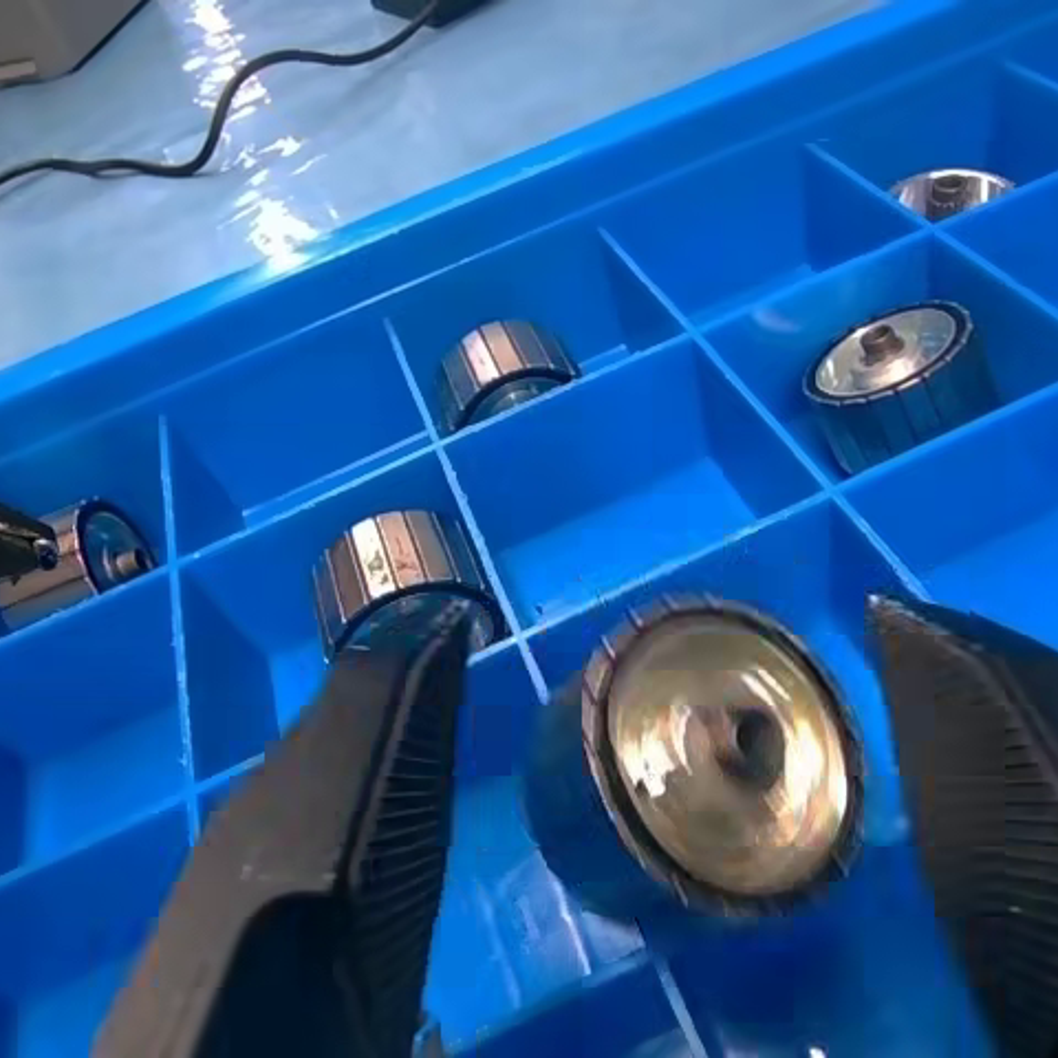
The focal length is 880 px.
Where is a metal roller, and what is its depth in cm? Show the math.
Location: (402, 563)
Endpoints: (313, 587), (483, 577)
Size in the image = sqrt((483 - 313)^2 + (587 - 577)^2) = 170 px
Actual size ≈ 3.1 cm
Distance = focal length * actual size / size in the image = 880 * 3.1 / 170 = 16.0 cm
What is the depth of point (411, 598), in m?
0.153
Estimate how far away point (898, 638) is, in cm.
9.8
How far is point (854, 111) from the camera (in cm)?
20.3
